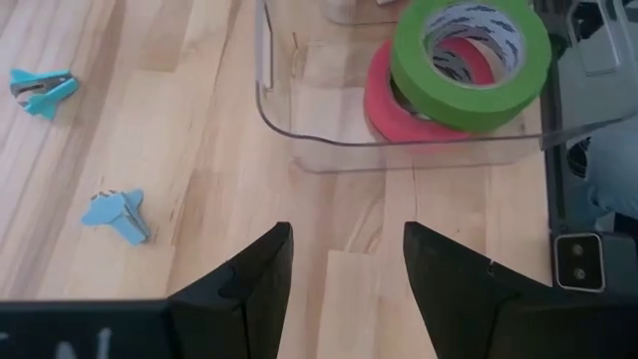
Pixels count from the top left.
> How far forward is the red-pink tape roll, measured from the fingertips along where the gripper points in millimetres? Leave out the unit.
204
> how far is the teal staple remover at x=50, y=86 in front of gripper along the direction its pointing
I need it in millimetres. Leave out the unit.
245
> How far is the teal staple remover at x=50, y=86 displaced sideways from the gripper fingers in millimetres?
left by 290
> Looking at this frame, should the TCP go left to align with the red-pink tape roll?
no
> In the wrist cam, what up/down offset separates the end effector's pointing axis from the teal staple remover at x=50, y=86 in millimetres?
up by 37
